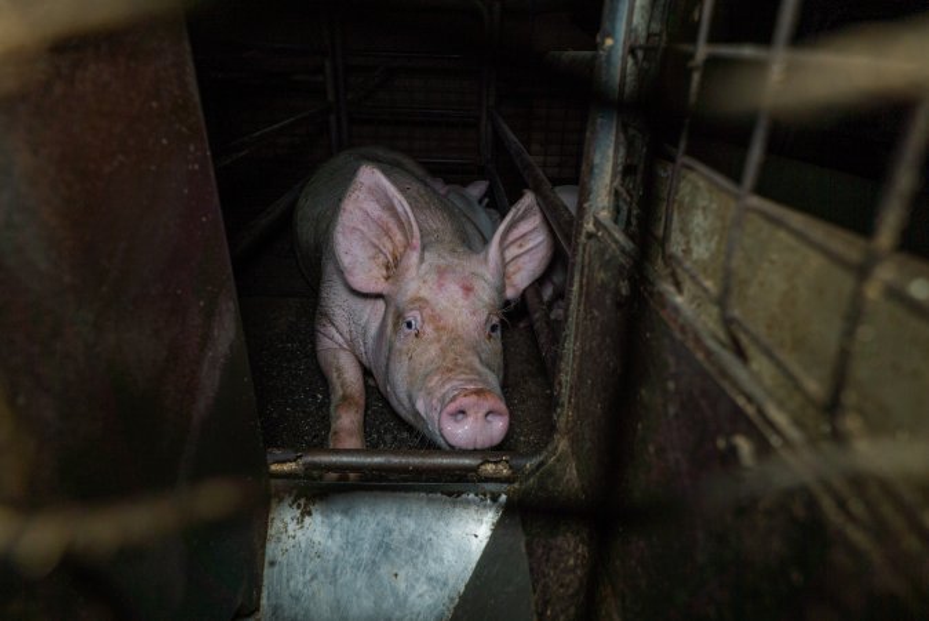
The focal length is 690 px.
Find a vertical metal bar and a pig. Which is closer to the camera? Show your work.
Vertical metal bar: at (335, 80), depth ≈ 263.7 cm
Pig: at (412, 297), depth ≈ 136.3 cm
Depths: 136.3 < 263.7
Answer: pig
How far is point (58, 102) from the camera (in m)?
0.571
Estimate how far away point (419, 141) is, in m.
3.151
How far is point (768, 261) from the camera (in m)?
0.562
